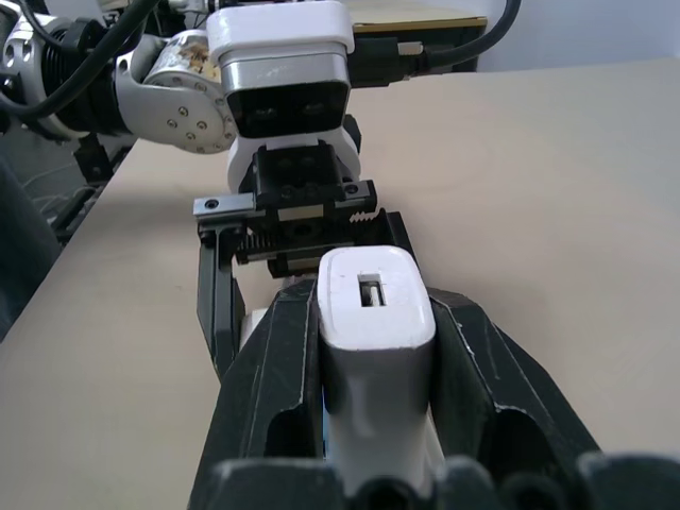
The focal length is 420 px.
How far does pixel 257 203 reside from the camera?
0.162 metres

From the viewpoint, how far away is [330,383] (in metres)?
0.079

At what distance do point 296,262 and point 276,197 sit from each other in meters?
0.037

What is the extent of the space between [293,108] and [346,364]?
99 mm

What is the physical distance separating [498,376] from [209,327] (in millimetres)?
103

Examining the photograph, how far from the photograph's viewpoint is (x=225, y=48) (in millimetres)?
126

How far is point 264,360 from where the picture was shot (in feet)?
0.215

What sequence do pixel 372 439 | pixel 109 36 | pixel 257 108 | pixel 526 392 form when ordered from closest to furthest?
pixel 526 392
pixel 372 439
pixel 257 108
pixel 109 36

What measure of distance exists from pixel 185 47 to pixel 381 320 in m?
0.215

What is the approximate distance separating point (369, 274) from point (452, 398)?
3.0cm

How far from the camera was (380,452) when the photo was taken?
3.49 inches

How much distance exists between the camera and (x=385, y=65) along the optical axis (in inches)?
6.17

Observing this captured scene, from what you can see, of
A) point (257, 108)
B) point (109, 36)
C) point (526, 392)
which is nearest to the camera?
point (526, 392)

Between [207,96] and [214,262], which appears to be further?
[207,96]

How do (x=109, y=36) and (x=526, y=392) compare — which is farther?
(x=109, y=36)

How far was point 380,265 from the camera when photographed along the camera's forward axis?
91 mm

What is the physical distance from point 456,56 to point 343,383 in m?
0.133

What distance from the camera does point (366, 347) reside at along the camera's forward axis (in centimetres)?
7.4

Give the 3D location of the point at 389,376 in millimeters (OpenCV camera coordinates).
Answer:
(10, 22, 77)

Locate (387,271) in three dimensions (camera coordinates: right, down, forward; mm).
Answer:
(11, 4, 89)

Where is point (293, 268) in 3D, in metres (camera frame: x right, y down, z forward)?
(-0.018, 0.006, 0.190)

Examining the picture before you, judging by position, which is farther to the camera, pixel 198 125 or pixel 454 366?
pixel 198 125

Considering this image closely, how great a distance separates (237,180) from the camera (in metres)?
0.194
